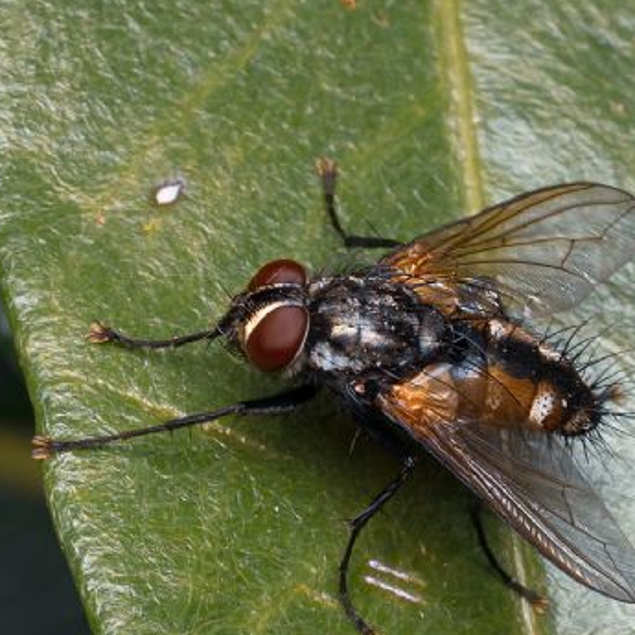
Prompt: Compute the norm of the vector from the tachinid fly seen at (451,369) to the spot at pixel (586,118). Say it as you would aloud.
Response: eleven millimetres

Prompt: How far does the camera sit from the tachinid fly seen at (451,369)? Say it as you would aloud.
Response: seventy-six millimetres

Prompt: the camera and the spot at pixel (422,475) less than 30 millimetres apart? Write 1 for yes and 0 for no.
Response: 0

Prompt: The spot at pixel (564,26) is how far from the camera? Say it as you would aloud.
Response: sixty-eight millimetres

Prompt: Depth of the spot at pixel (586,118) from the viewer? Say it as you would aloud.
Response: sixty-eight millimetres

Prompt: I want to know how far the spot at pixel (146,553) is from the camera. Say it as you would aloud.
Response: sixty-one millimetres

